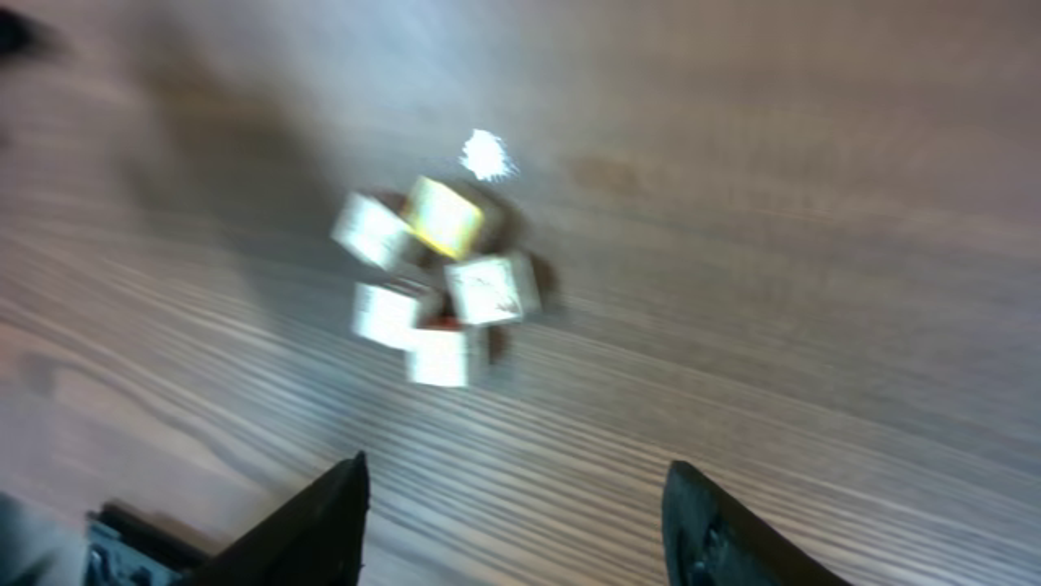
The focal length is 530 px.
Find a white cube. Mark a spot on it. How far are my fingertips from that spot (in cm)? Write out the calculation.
Where the fingertips would meet: at (514, 485), depth ≈ 9.5 cm
White cube: at (493, 287), depth ≈ 26.5 cm
Ahead = object depth - fingertip depth = 26.5 - 9.5 = 17.0 cm
Right of the fingertips ≈ -1.1 cm
Down from the fingertips ≈ -3.7 cm
Total distance = √(ahead² + right² + down²) = √(17.0² + (-1.1)² + (-3.7)²) = 17.4 cm
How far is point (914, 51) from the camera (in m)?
0.214
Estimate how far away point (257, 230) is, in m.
0.353
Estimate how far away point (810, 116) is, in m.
0.231
